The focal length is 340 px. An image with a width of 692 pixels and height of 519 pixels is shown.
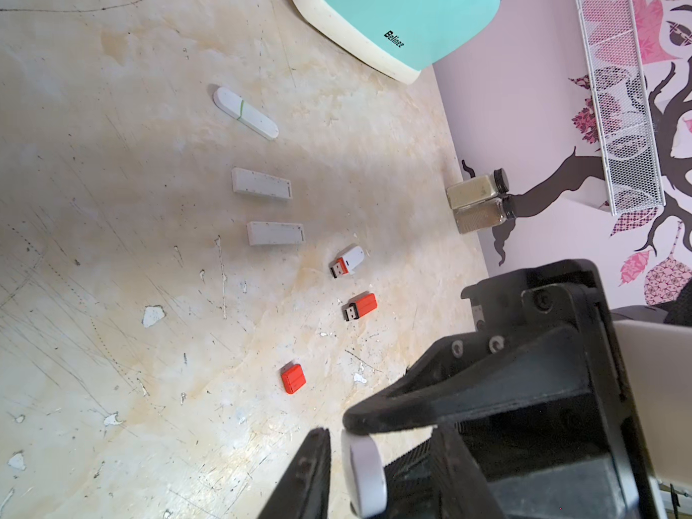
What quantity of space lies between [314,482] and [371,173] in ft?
1.32

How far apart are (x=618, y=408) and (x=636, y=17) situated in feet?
2.49

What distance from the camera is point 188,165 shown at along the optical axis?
25.7 centimetres

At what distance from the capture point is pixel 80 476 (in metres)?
0.18

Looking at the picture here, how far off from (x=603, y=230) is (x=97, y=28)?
82.2cm

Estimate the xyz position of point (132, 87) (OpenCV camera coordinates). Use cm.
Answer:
(-14.0, -10.7, 23.8)

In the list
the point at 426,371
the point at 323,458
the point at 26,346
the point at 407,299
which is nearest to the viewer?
the point at 323,458

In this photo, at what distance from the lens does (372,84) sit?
19.58 inches

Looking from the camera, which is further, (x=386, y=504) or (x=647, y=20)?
(x=647, y=20)

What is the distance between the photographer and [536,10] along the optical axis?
63.0 centimetres

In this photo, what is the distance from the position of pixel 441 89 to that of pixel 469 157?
0.536 feet

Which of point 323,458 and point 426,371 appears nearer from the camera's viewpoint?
point 323,458

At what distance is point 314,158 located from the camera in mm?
365

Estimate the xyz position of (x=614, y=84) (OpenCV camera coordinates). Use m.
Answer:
(0.508, -0.309, 0.585)

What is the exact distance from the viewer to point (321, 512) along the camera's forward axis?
0.288 feet

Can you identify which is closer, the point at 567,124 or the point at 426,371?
the point at 426,371

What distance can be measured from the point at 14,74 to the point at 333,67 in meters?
0.31

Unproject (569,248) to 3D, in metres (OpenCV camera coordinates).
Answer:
(0.497, -0.023, 0.704)

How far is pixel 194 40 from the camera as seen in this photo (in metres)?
0.28

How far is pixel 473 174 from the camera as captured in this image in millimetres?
782

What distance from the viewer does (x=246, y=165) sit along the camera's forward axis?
11.70 inches

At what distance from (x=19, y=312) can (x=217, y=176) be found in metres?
0.14

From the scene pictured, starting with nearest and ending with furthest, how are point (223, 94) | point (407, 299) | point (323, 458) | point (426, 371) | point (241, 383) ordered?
1. point (323, 458)
2. point (426, 371)
3. point (241, 383)
4. point (223, 94)
5. point (407, 299)
